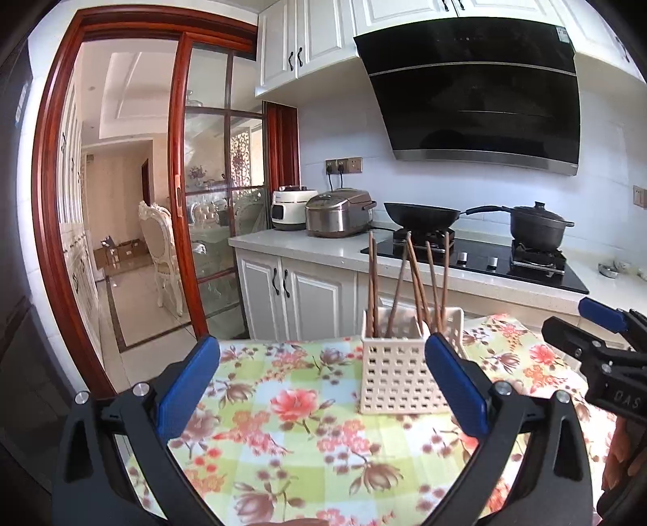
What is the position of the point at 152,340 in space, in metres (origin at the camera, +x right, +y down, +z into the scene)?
(-1.432, 0.623, 1.684)

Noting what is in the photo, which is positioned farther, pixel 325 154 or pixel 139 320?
pixel 139 320

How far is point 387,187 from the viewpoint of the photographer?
1.26m

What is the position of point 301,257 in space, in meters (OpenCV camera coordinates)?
(-0.083, -0.035, 0.963)

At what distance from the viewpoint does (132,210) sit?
14.135 feet

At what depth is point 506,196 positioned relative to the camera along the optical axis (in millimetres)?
883

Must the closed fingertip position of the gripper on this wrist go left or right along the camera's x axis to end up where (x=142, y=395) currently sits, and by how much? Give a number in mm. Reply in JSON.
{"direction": "left", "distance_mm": 61}

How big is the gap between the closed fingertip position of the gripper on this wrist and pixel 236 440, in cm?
28.7

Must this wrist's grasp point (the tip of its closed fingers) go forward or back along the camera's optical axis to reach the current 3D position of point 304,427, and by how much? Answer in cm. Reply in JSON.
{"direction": "forward", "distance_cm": 17.8}

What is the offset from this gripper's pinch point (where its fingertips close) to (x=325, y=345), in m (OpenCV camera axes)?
(0.006, 0.133, 0.378)

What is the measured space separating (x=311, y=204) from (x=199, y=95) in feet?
3.20

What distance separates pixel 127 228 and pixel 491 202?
20.173 feet

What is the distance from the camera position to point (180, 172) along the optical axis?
1.08 metres

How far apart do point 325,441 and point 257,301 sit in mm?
1073

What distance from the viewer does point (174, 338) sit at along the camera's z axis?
1.74 meters

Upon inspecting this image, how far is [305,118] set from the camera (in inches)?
58.21

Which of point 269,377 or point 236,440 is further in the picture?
point 269,377

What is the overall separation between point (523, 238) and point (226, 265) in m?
1.53

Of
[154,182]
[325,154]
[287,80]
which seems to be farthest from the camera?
[154,182]

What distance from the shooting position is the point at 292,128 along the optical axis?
1.52 meters

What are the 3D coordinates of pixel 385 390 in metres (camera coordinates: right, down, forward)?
(0.085, 0.168, 0.301)

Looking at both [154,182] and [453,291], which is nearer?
[453,291]

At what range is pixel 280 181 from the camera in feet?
5.34

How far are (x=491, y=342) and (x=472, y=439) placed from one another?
274mm

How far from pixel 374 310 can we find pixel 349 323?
1.955ft

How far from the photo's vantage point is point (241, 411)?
333 mm

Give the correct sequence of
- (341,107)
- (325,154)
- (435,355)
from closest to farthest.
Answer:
(435,355)
(341,107)
(325,154)
